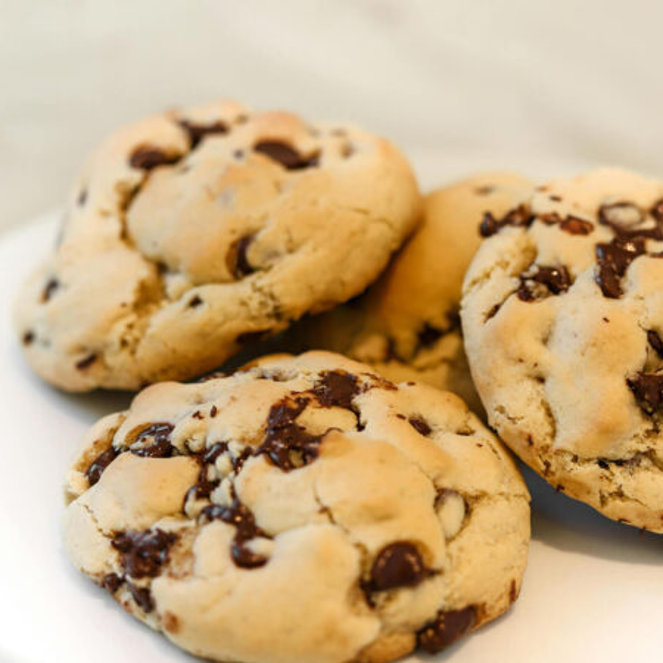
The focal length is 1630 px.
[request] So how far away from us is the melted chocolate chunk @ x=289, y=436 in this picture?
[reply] about 28.8 centimeters
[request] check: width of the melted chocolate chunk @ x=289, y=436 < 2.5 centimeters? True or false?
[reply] true
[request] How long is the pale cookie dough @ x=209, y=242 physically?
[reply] about 8.6 centimeters
